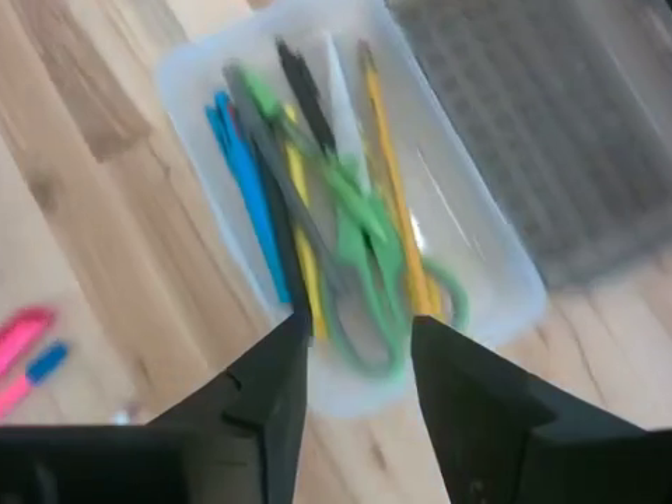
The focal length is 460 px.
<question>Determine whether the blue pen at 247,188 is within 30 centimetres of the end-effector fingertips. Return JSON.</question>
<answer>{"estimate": true}</answer>
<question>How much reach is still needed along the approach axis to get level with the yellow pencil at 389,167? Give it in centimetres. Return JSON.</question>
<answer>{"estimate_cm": 17.1}</answer>
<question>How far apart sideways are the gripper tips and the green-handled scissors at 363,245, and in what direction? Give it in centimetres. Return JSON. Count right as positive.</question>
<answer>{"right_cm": 1.4}</answer>
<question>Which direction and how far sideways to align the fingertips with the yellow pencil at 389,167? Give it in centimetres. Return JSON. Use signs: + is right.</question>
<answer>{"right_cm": 3.2}</answer>
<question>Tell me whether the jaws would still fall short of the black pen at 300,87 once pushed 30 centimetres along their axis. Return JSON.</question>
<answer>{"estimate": false}</answer>
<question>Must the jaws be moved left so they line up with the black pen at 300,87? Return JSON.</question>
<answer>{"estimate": true}</answer>
